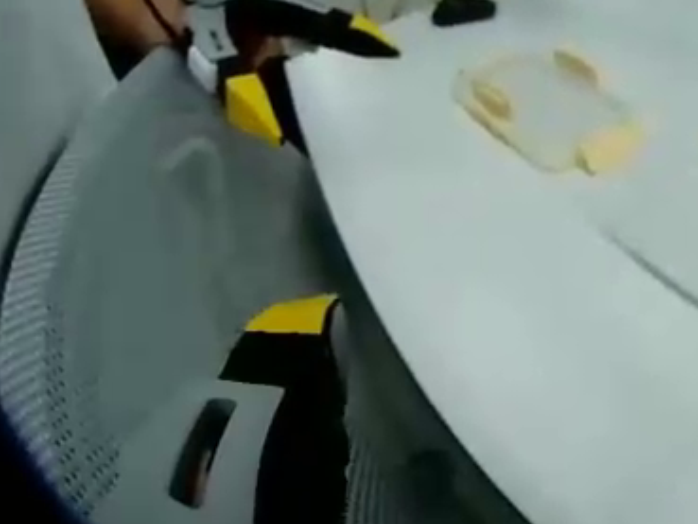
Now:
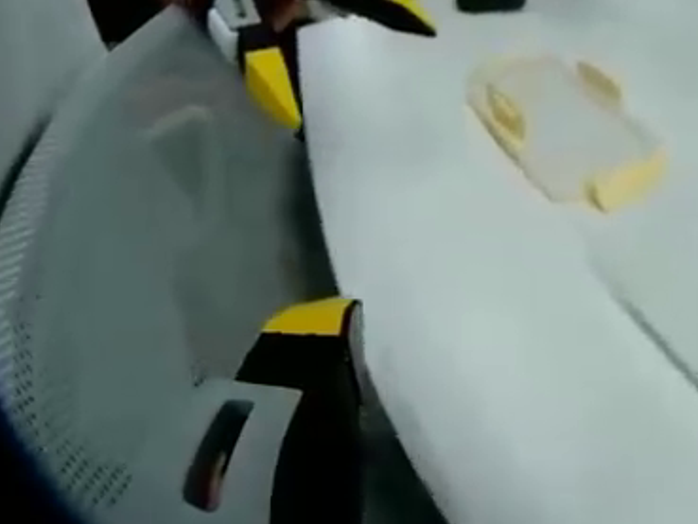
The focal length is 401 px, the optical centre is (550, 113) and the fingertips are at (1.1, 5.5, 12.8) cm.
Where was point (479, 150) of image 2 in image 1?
[470, 139]
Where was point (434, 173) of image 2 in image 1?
[432, 162]
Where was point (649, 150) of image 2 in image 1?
[634, 120]
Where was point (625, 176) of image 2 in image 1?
[612, 145]
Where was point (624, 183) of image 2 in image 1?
[613, 150]
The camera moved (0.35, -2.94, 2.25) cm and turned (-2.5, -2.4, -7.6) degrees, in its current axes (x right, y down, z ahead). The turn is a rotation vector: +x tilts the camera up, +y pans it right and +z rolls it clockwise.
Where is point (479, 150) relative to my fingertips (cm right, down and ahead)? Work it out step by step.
Same point in image 1: (470, 139)
Lens distortion: small
Without the rotation = (470, 139) rotated by (2.5, 2.4, 7.6) degrees = (486, 112)
Parallax in y = 112 − 150 = -38 px
Pixels from centre = 112 − 113 = -1 px
Depth = (focal length × move down − pixels from centre × move ahead) / parallax = (401 × (-2.94) − (-1) × 2.25) / (-38) = (-1178.94 − (-2.25)) / (-38) = -1176.69 / (-38) = 31.0 cm
Right of the camera = (x − centre x) × depth / focal length = (479 − 550) × 31.0 / 401 = -5.5 cm
Down from the camera = (y − centre y) × depth / focal length = (150 − 113) × 31.0 / 401 = 2.9 cm
Offset = (right, down, depth) − fingertips = (-5.5, 2.9, 31.0) − (1.1, 5.5, 12.8) = (-6.6, -2.6, 18.2) cm
Between the fingers? no
